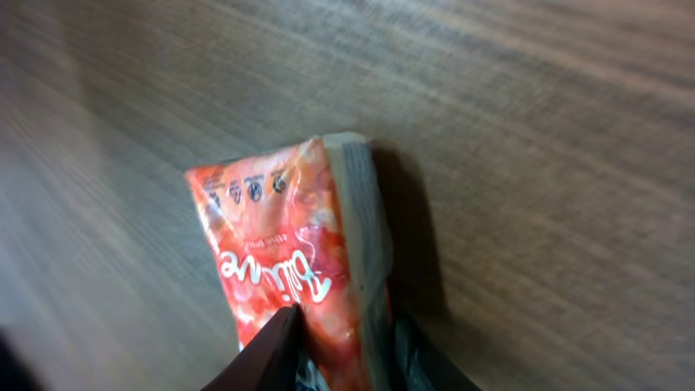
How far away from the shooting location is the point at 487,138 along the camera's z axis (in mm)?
84

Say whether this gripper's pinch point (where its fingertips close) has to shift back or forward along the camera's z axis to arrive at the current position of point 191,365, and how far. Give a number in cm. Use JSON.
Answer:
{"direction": "forward", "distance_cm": 7.0}

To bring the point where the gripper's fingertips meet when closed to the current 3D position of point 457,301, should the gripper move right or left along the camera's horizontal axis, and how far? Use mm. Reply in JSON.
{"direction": "right", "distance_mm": 31}

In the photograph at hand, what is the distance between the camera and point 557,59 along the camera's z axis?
7.4 centimetres

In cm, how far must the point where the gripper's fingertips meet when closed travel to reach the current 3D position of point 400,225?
3.1

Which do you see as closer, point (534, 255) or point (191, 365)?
point (534, 255)

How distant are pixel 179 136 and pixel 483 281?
0.399 ft

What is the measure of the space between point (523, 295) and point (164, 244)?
0.475ft

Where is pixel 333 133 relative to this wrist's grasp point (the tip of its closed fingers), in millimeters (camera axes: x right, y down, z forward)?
(-3, -53, 9)

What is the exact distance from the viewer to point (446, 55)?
8.5 cm

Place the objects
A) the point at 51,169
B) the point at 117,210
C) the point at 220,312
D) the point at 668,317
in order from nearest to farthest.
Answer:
1. the point at 668,317
2. the point at 220,312
3. the point at 117,210
4. the point at 51,169

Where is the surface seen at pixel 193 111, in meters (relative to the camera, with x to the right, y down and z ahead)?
(-0.057, -0.031, 0.133)

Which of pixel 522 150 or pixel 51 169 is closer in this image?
pixel 522 150

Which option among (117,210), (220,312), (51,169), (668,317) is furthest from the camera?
(51,169)

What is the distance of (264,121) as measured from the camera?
0.116m

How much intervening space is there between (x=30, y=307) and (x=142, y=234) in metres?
0.181

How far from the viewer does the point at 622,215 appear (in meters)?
0.073

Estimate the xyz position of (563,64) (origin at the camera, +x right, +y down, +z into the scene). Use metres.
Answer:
(0.046, -0.027, 0.074)

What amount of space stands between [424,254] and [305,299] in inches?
1.39

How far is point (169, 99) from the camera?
0.455 feet

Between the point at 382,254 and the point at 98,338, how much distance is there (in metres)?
0.215

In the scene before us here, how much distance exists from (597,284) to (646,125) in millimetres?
35

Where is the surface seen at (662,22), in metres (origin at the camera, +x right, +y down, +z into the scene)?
(0.059, -0.032, 0.065)

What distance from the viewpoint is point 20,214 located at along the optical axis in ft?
0.781

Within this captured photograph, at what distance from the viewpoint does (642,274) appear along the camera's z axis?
7.3cm

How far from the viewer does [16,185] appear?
232mm

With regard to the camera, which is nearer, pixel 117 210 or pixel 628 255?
pixel 628 255
